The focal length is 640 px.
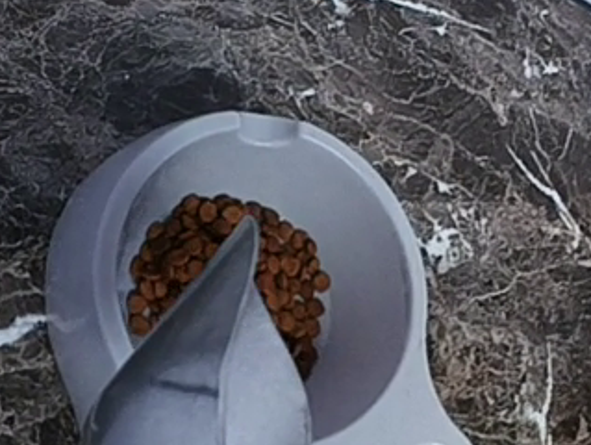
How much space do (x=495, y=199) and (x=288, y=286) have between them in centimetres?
16.0

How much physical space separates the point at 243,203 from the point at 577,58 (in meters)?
0.326

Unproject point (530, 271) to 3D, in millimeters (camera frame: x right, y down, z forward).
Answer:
(142, 28, 367)

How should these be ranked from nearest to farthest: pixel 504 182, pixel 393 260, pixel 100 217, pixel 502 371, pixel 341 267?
pixel 100 217 → pixel 393 260 → pixel 341 267 → pixel 502 371 → pixel 504 182

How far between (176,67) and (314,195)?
0.306 ft

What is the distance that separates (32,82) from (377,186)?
15.9cm

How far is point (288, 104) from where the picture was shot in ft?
1.056

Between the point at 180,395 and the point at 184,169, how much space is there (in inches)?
6.53

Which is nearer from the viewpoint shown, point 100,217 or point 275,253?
point 100,217

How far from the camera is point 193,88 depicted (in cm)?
30.0

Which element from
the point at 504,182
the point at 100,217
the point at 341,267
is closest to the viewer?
the point at 100,217

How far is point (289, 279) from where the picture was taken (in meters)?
0.280

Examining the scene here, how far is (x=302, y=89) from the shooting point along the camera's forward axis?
1.078 feet

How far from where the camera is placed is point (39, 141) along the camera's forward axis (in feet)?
0.851

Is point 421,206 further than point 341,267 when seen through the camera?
Yes

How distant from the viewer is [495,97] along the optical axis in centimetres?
39.7

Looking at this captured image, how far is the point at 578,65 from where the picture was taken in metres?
0.458

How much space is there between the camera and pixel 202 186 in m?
0.271

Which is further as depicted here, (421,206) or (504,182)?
(504,182)

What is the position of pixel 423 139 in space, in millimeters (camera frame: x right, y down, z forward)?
(73, -47, 356)

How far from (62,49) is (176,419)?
234 millimetres

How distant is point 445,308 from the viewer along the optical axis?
1.079 feet

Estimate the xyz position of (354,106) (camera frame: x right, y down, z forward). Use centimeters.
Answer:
(3.2, -6.3, 34.0)
